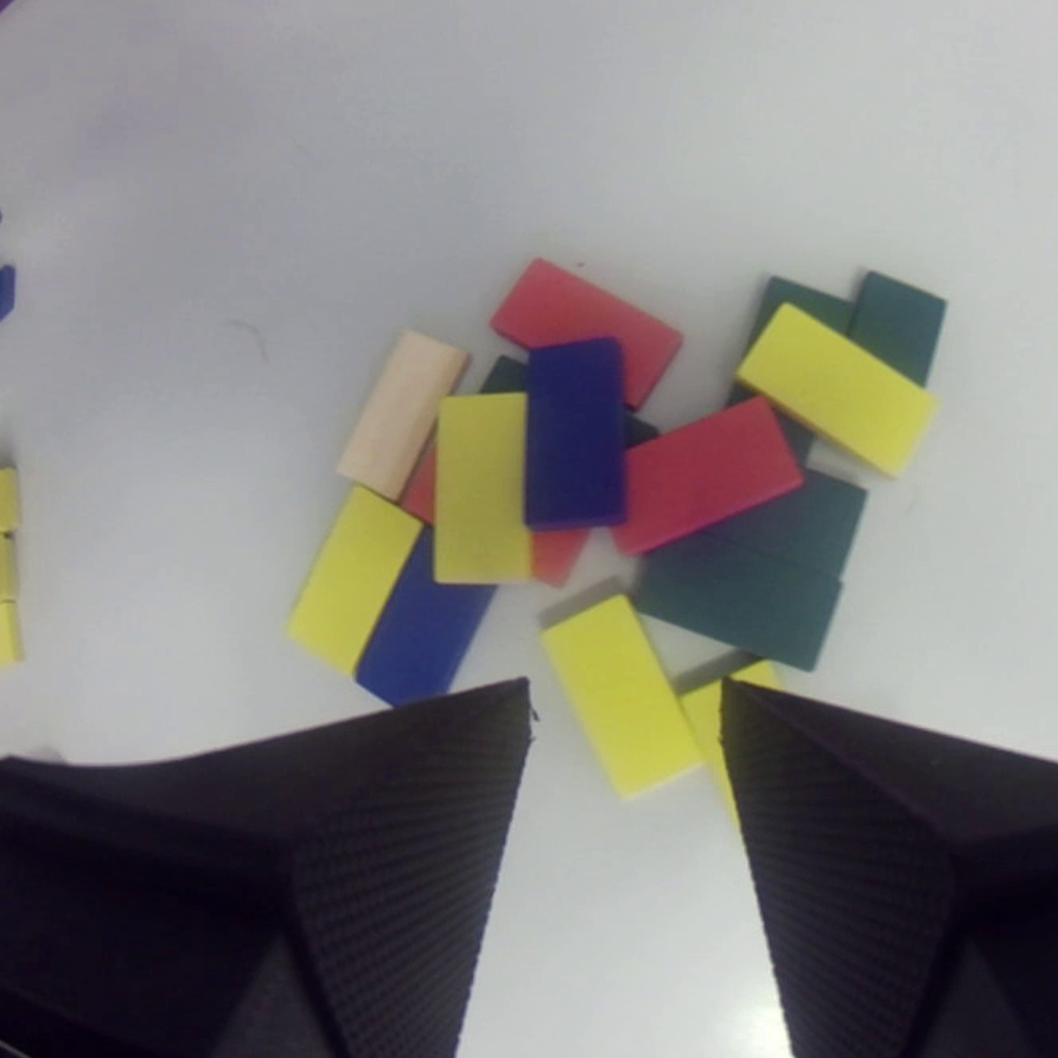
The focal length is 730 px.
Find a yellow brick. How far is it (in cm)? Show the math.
Location: (808, 368)
Opposite edges: (758, 336), (917, 442)
Span in pixels = sqrt((917 - 758)^2 + (442 - 336)^2) = 191 px
Physical span: about 4.2 cm
Depth = focal length * physical span / span in pixels = 730 * 4.2 / 191 = 16.1 cm
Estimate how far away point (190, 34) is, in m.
0.211
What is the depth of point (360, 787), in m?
0.073
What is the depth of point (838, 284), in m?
0.169
